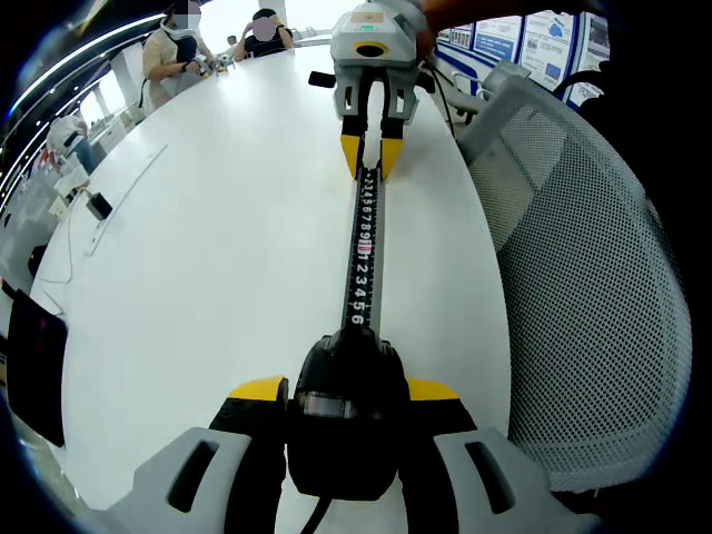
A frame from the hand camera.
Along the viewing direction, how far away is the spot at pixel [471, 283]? approximately 7.5 inches
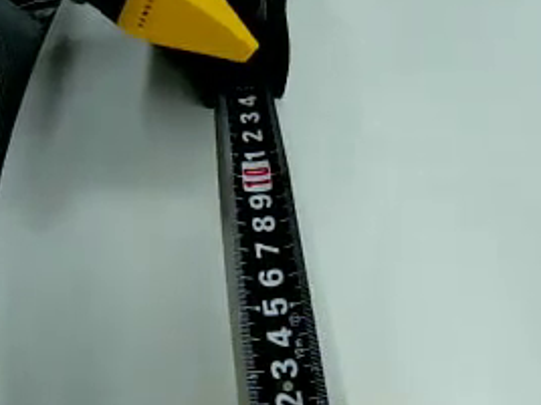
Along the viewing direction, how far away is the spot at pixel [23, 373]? approximately 5.5 inches
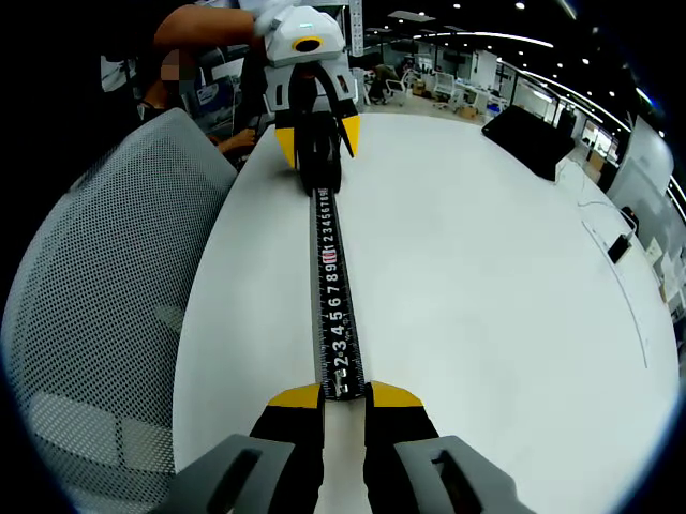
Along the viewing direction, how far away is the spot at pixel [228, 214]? approximately 9.0 inches
